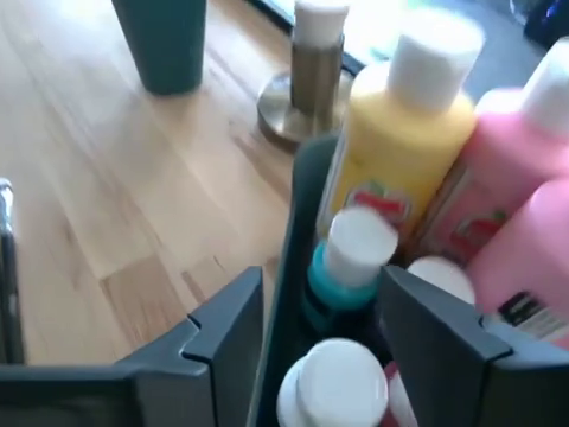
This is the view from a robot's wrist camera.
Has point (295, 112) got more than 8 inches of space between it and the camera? Yes
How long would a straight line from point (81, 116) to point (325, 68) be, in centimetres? 21 centimetres
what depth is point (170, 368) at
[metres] 0.05 metres
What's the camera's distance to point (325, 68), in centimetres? 28 centimetres
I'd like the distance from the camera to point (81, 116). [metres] 0.32 metres
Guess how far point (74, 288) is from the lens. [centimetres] 23 centimetres
